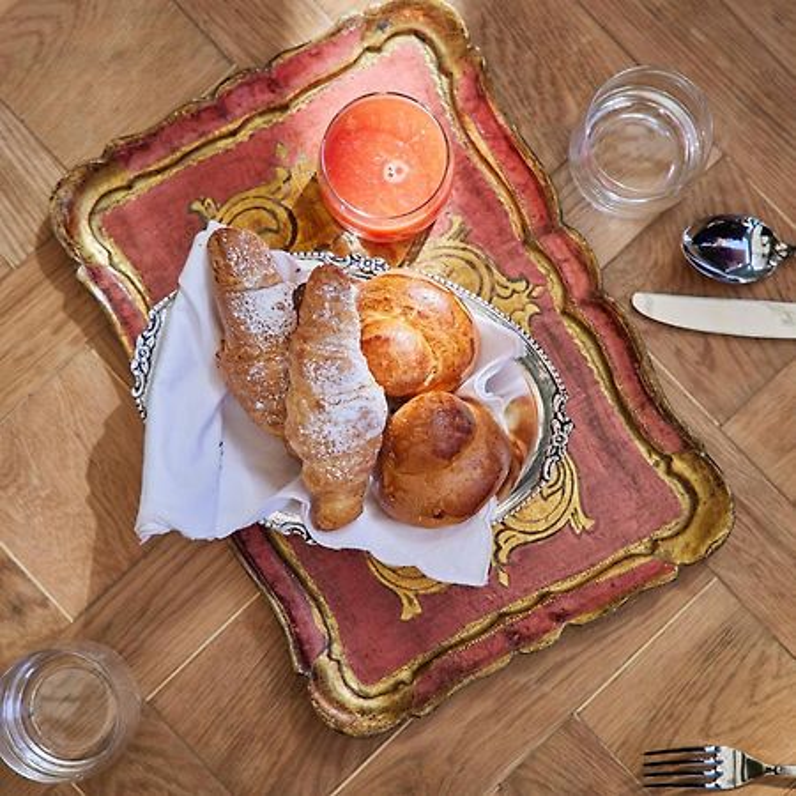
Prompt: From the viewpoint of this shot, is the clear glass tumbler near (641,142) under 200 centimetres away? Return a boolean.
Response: true

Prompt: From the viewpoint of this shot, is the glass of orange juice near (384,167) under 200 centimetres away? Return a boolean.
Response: true

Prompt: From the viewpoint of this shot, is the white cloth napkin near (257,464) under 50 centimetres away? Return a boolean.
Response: false

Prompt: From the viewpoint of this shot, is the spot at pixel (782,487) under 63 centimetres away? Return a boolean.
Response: false

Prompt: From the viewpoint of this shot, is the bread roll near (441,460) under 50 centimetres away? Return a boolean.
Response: false

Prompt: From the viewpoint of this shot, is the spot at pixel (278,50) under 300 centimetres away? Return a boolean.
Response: true

